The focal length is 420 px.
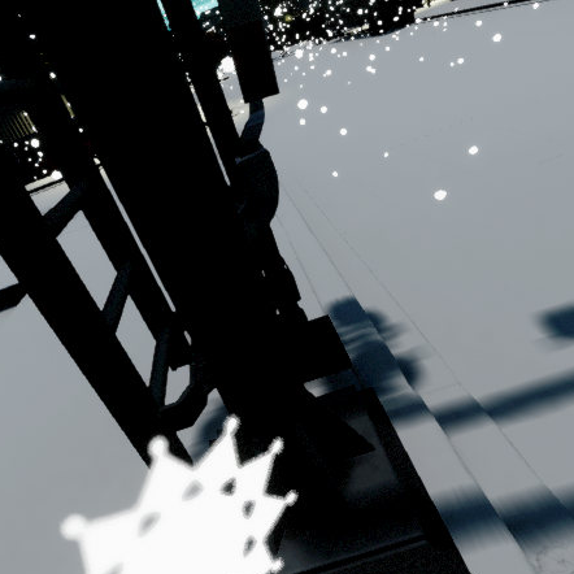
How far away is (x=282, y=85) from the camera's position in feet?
83.5

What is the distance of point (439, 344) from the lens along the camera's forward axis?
3988 millimetres

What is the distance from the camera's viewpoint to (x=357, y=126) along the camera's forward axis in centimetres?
1130

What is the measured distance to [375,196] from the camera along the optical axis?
7103mm

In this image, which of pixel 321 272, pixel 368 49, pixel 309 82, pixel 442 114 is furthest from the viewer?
pixel 368 49

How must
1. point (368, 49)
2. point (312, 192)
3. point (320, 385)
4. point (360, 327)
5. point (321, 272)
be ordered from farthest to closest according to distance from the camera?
point (368, 49)
point (312, 192)
point (321, 272)
point (360, 327)
point (320, 385)

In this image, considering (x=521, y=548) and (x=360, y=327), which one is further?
(x=360, y=327)

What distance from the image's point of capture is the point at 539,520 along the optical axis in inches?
102

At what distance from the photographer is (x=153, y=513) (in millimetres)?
3013

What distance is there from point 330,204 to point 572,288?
4067mm

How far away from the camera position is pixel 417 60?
1712 centimetres

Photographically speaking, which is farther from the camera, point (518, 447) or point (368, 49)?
point (368, 49)

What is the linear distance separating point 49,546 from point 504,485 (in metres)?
3.14

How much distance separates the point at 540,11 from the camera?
17582 mm

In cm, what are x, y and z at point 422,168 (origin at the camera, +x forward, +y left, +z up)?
(753, -236, 214)

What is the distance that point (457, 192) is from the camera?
6.35 metres

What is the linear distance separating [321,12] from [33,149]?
126ft

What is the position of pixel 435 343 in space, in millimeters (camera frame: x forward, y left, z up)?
(4012, -1334, -495)

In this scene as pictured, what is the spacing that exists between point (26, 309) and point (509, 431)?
7.20 meters

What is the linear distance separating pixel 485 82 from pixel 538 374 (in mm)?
10175

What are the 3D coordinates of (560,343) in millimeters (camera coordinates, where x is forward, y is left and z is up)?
(3639, -2172, -432)

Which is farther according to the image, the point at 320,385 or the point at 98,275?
the point at 98,275

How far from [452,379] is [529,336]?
82cm
